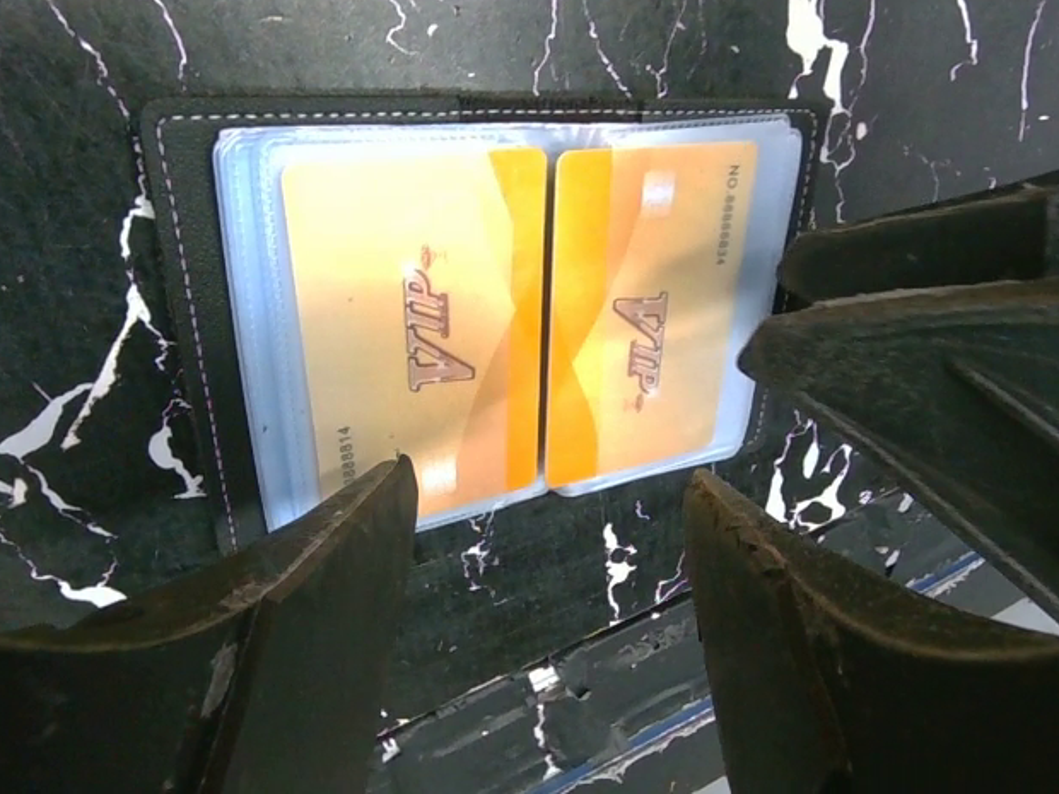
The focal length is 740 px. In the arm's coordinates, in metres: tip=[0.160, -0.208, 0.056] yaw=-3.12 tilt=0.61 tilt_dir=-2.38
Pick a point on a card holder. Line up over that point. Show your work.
Card holder: at (315, 140)
Going straight down, the gripper lands at: (484, 410)
Offset right in the picture ≈ -0.030 m
Offset up in the picture ≈ 0.063 m
Picture right, in the arm's axes = (cos(yaw), sin(yaw)) = (cos(-3.12), sin(-3.12)) = (-1.000, -0.022)
Picture up, in the arm's axes = (-sin(yaw), cos(yaw)) = (0.022, -1.000)
Move = offset right · picture right + offset up · picture up = -0.030 · (-1.000, -0.022) + 0.063 · (0.022, -1.000) = (0.031, -0.062) m
Goal = tip + move = (0.160, -0.208) + (0.031, -0.062) = (0.191, -0.270) m
Distance to move = √(0.031² + (-0.062)²) = 0.069 m
Lined up to begin with (within 0.02 m)? 0.069 ≥ 0.02, so no
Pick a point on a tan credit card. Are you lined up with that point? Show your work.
Tan credit card: at (415, 229)
Going straight down, the gripper lands at: (484, 410)
Offset right in the picture ≈ -0.013 m
Offset up in the picture ≈ 0.044 m
Picture right, in the arm's axes = (cos(yaw), sin(yaw)) = (cos(-3.12), sin(-3.12)) = (-1.000, -0.022)
Picture up, in the arm's axes = (-sin(yaw), cos(yaw)) = (0.022, -1.000)
Move = offset right · picture right + offset up · picture up = -0.013 · (-1.000, -0.022) + 0.044 · (0.022, -1.000) = (0.014, -0.044) m
Goal = tip + move = (0.160, -0.208) + (0.014, -0.044) = (0.174, -0.252) m
Distance to move = √(0.014² + (-0.044)²) = 0.046 m
Lined up (within 0.02 m)? 0.046 ≥ 0.02, so no
